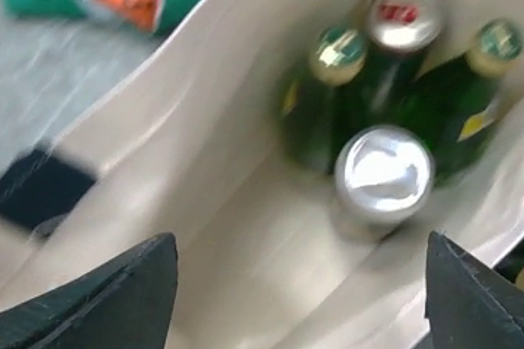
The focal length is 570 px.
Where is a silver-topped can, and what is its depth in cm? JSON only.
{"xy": [383, 173], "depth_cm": 32.9}
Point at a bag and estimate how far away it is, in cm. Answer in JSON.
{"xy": [296, 314], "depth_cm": 44.9}
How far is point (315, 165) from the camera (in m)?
0.42
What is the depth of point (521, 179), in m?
0.26
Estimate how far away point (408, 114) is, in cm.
42.0
